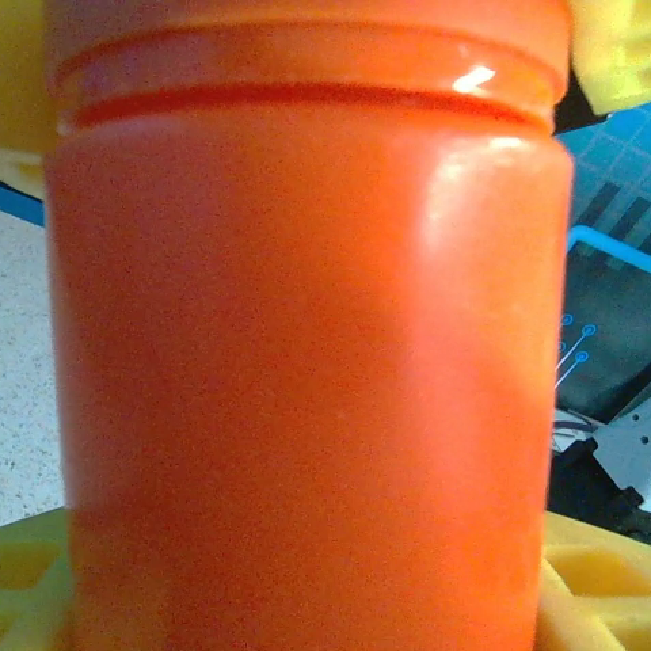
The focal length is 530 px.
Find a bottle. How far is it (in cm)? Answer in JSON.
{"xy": [308, 380], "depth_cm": 4.5}
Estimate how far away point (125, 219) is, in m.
0.045
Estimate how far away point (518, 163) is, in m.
0.046
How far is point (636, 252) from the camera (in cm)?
63.8
